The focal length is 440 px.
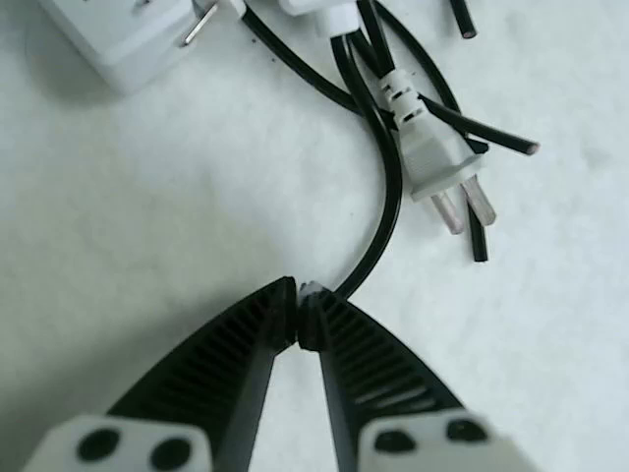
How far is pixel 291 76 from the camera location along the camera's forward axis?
0.454 feet

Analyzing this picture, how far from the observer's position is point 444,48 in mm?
149

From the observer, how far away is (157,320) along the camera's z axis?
12.8 centimetres

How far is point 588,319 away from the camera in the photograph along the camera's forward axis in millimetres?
157

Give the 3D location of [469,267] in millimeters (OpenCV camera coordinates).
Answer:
(49, 10, 148)

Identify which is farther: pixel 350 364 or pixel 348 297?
pixel 348 297

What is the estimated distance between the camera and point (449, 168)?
0.128 m

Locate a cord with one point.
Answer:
(392, 198)

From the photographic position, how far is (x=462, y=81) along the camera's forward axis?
15.0 cm

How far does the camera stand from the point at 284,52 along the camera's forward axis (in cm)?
13.5

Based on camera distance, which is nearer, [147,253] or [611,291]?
[147,253]

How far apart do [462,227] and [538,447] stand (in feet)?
0.263

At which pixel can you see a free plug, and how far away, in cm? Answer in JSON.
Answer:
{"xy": [439, 162], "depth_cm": 12.8}

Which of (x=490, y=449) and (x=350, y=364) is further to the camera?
(x=350, y=364)

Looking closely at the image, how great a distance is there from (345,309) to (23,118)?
0.103m

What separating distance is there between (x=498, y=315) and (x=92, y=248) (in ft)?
0.421

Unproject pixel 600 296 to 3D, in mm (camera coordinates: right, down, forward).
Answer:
(98, 21, 158)

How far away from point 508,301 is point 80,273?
0.134 m

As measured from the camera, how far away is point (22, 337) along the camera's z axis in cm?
12.1
